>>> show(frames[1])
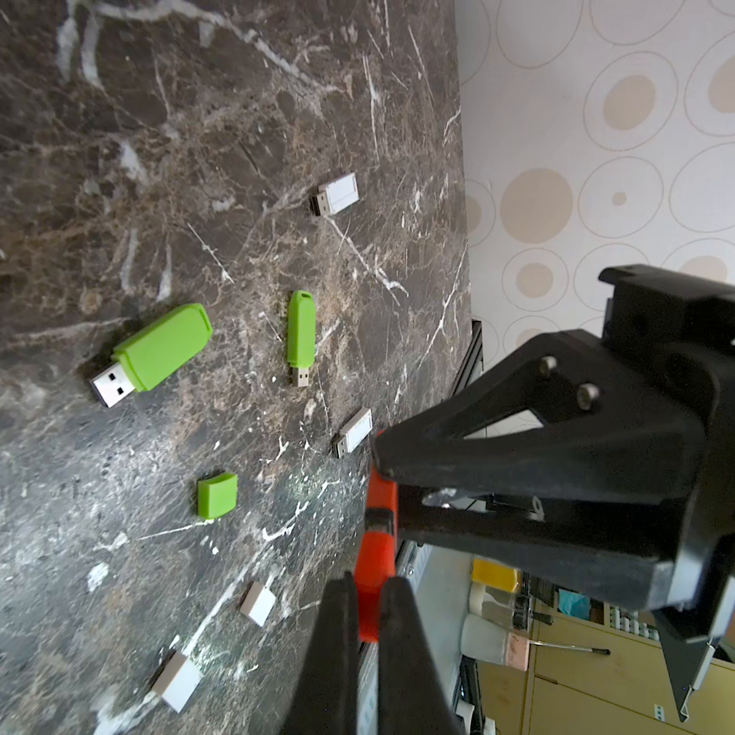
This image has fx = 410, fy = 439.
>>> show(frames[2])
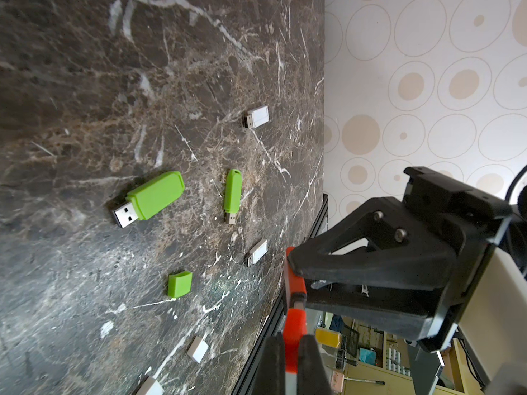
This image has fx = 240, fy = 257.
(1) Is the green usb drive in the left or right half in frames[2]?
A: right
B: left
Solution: B: left
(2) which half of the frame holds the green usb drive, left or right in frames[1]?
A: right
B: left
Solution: B: left
